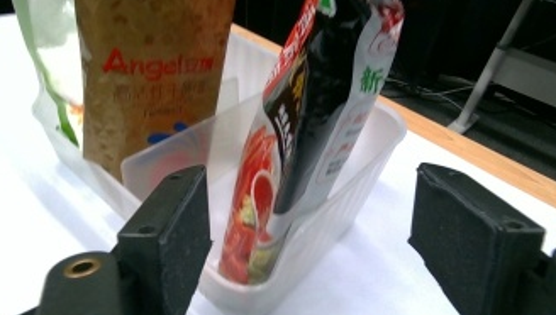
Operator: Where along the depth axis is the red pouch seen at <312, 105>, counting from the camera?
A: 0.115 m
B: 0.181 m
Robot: A: 0.115 m
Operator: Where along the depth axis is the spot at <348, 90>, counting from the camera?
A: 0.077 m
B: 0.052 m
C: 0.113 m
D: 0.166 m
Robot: C: 0.113 m
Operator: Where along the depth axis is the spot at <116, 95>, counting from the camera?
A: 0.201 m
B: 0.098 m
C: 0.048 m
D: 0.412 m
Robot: A: 0.201 m
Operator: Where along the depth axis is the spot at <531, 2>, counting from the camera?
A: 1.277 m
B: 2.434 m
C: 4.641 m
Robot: A: 1.277 m
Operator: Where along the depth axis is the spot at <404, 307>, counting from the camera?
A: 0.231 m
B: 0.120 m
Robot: A: 0.231 m
